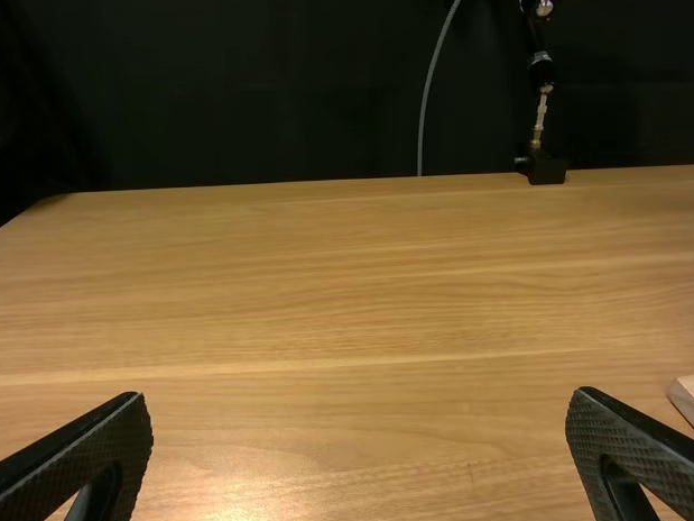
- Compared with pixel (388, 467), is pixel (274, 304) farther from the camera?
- Yes
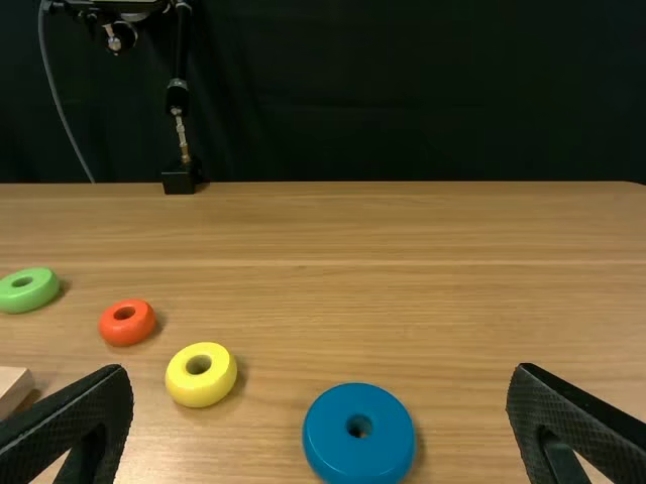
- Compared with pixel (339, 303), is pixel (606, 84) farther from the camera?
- Yes
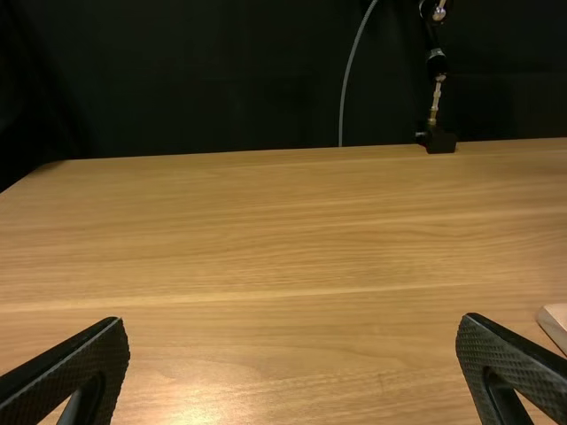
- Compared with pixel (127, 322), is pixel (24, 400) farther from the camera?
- No
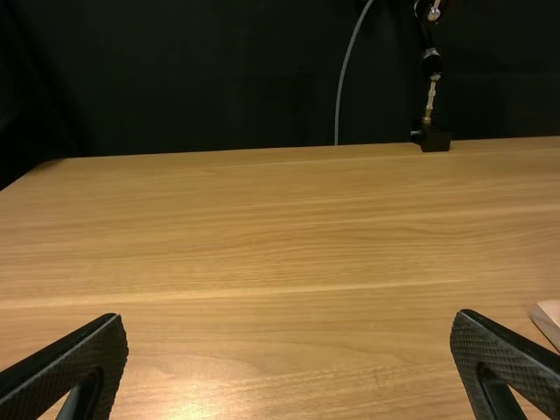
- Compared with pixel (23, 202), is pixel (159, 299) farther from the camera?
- No
